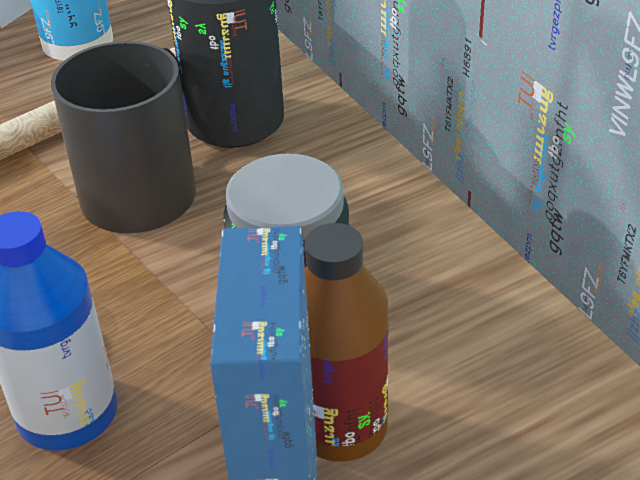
how far away is the mug at 129,143 from the camera in this shot
Use cm. Just the number.
74.5

I want to know how far the box at 263,356 is from the camera. Use cm. Just the number.
45.7

If I'm looking through this camera, how far away is the spot at pixel 541,258 in cm? Just the number.
93.3

Find the distance between the mug at 129,143 and the spot at pixel 541,258. Use cm. Just the number.
38.0

